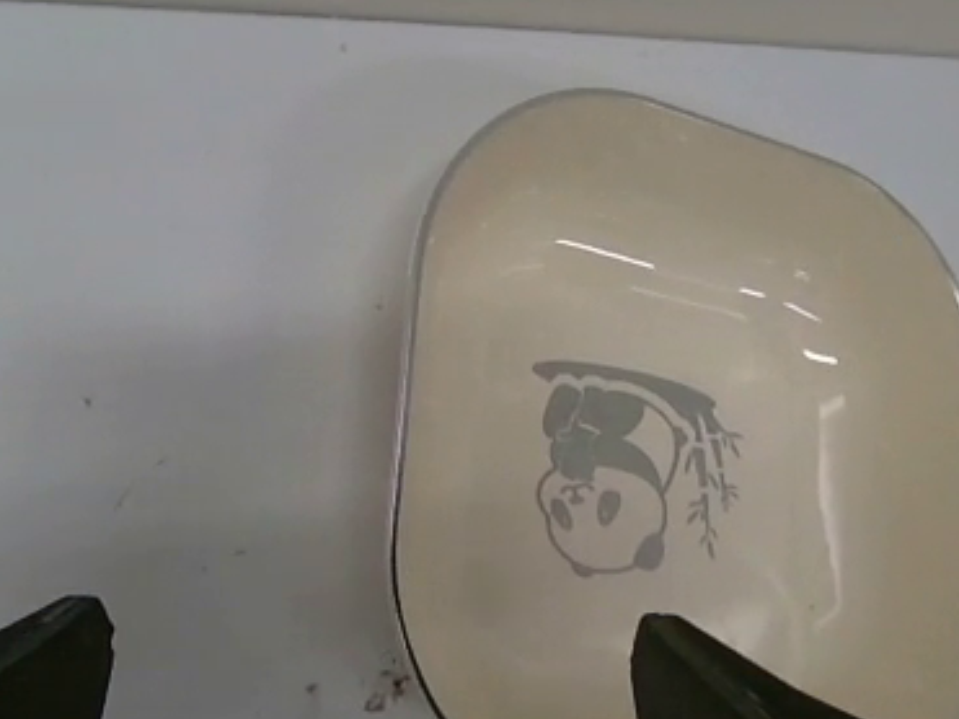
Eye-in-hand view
From the wrist camera, does the cream plate near (696, 394) show up left or right of the gripper? Reply in plain English.
Right!
The cream plate near (696, 394): how far in front of the fingers, along the direction the hand points? I need it in centimeters. Reply in plain English.
9.6 cm or so.
